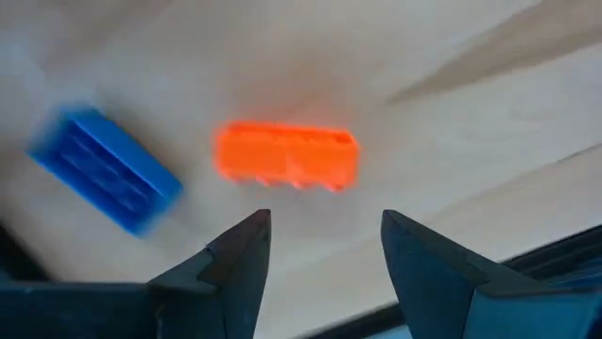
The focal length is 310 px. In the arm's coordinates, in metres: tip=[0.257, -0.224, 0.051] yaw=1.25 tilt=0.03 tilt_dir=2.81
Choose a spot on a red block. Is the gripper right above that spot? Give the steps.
Red block: pixel (287, 155)
Going straight down, the gripper lands at: (325, 194)
Offset right in the picture ≈ -0.016 m
Offset up in the picture ≈ 0.018 m
Picture right, in the arm's axes = (cos(yaw), sin(yaw)) = (cos(1.25), sin(1.25)) = (0.315, 0.949)
Picture up, in the arm's axes = (-sin(yaw), cos(yaw)) = (-0.949, 0.315)
Move = offset right · picture right + offset up · picture up = -0.016 · (0.315, 0.949) + 0.018 · (-0.949, 0.315) = (-0.022, -0.010) m
New position = tip + move = (0.257, -0.224) + (-0.022, -0.010) = (0.235, -0.234) m
Distance to move = √((-0.022)² + (-0.010)²) = 0.024 m
Lined up (within 0.02 m)? 0.024 ≥ 0.02, so no
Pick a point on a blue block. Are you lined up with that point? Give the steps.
Blue block: pixel (104, 171)
Going straight down, the gripper lands at: (325, 194)
Offset right in the picture ≈ -0.110 m
Offset up in the picture ≈ 0.005 m
Picture right, in the arm's axes = (cos(yaw), sin(yaw)) = (cos(1.25), sin(1.25)) = (0.315, 0.949)
Picture up, in the arm's axes = (-sin(yaw), cos(yaw)) = (-0.949, 0.315)
Move = offset right · picture right + offset up · picture up = -0.110 · (0.315, 0.949) + 0.005 · (-0.949, 0.315) = (-0.039, -0.103) m
New position = tip + move = (0.257, -0.224) + (-0.039, -0.103) = (0.218, -0.327) m
Distance to move = √((-0.039)² + (-0.103)²) = 0.110 m
Lined up (within 0.02 m)? 0.110 ≥ 0.02, so no
